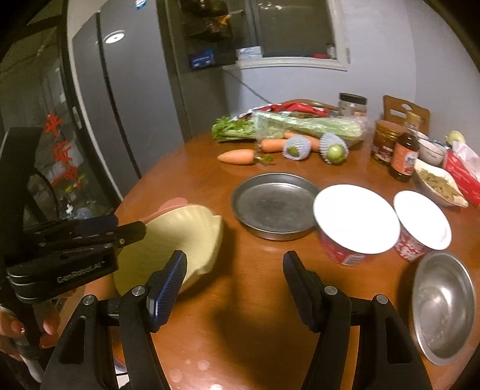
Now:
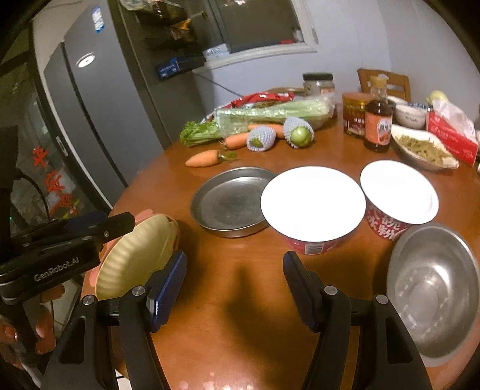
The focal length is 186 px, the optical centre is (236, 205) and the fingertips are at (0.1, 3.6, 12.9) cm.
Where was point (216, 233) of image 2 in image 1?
[255, 233]
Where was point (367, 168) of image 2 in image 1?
[398, 196]
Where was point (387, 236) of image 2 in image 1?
[407, 257]
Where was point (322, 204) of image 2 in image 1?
[363, 221]
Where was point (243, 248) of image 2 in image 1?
[280, 252]
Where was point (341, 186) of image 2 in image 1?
[379, 208]
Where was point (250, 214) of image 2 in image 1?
[290, 220]
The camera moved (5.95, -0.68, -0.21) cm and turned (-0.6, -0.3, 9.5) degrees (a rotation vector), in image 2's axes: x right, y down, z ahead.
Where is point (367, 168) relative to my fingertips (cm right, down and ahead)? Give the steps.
Match in image 1: (398, 196)
Lens distortion: too large to triangulate
Depth by eye ~ 18.4 cm
Right of the camera ~ 16.1 cm
Down from the camera ~ -4.6 cm
From the fingertips = (right, down, depth) - fingertips = (16.1, -4.6, 18.4) - (0.1, 3.6, 12.9) = (16.0, -8.2, 5.5) cm
Between the fingers? no
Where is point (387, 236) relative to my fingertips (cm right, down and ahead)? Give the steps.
Match in image 1: (407, 257)
Lens distortion: too large to triangulate
Depth by eye ~ 15.8 cm
Right of the camera ~ 17.2 cm
Down from the camera ~ 3.5 cm
From the fingertips = (right, down, depth) - fingertips = (17.2, 3.5, 15.8) - (0.1, 3.6, 12.9) = (17.1, -0.1, 2.9) cm
Between the fingers? no
